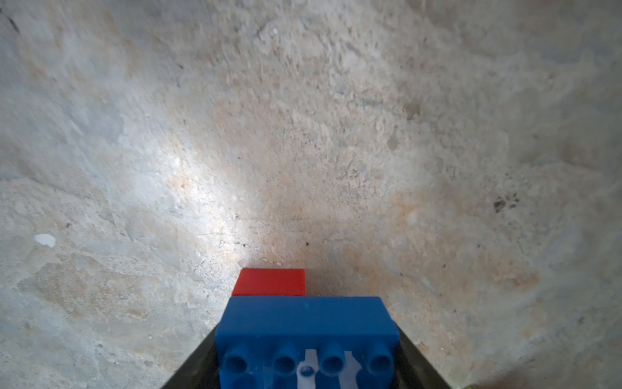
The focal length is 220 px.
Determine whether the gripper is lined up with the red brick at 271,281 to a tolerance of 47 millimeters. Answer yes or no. yes
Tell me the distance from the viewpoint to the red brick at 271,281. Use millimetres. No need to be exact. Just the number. 103
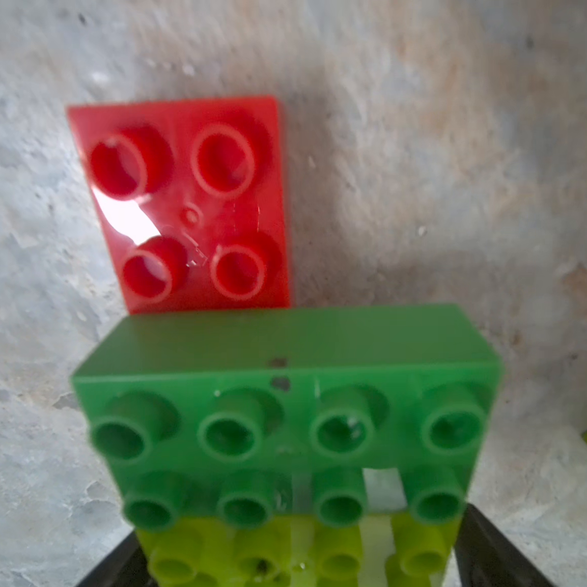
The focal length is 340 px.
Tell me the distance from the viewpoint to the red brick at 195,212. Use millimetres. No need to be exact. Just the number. 60
